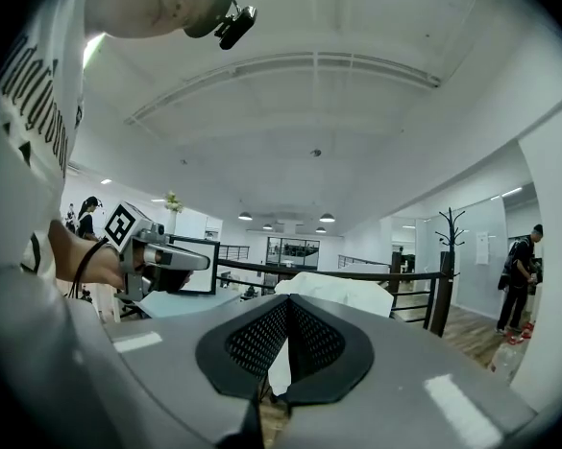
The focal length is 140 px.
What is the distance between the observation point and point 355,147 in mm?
2884

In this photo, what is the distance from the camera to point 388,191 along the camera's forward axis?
271.0cm

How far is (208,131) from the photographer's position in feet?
9.517

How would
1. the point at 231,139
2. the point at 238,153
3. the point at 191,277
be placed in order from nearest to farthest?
the point at 191,277
the point at 231,139
the point at 238,153

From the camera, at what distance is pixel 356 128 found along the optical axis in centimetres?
235.8

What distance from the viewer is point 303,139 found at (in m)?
2.986

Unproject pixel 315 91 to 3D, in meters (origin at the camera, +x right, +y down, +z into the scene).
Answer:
(0.516, -2.139, 1.808)

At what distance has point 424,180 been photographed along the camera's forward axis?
62.08 inches

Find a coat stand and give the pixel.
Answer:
(452, 258)

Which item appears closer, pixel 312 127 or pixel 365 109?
pixel 365 109

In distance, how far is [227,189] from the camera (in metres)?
5.480

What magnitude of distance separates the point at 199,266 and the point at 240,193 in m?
5.795

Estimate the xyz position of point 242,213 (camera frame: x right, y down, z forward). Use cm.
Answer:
(-153.1, -44.0, 570.8)

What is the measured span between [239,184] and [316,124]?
3.453m

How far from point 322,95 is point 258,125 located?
1.416m

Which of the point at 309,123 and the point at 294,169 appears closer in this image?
the point at 309,123

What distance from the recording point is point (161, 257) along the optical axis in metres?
0.191

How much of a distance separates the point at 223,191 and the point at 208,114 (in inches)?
128.48
